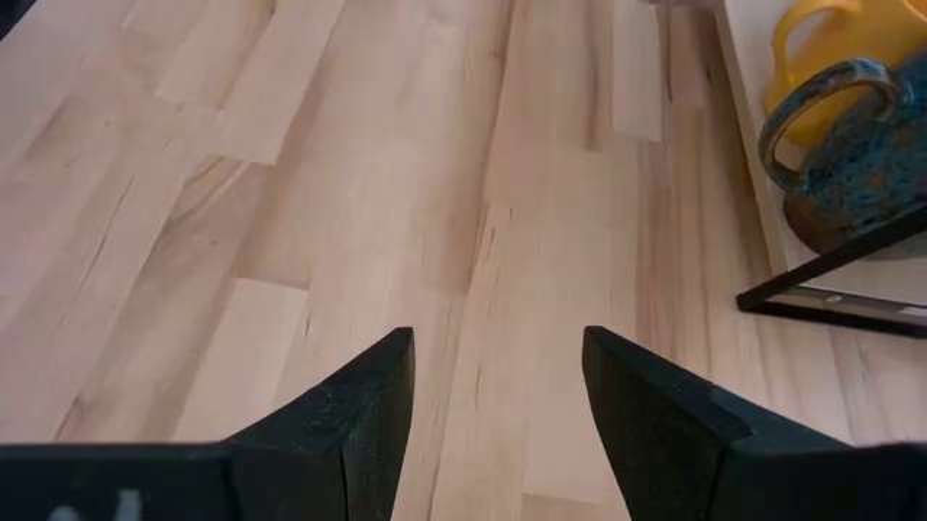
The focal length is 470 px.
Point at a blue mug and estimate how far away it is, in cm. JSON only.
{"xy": [858, 185], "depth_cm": 24.1}
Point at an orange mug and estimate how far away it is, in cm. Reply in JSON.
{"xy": [874, 29], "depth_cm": 26.7}
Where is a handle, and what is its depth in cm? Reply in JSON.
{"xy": [855, 73], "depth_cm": 21.3}
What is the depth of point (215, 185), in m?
0.290
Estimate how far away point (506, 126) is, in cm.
35.3
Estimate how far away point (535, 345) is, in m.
0.284
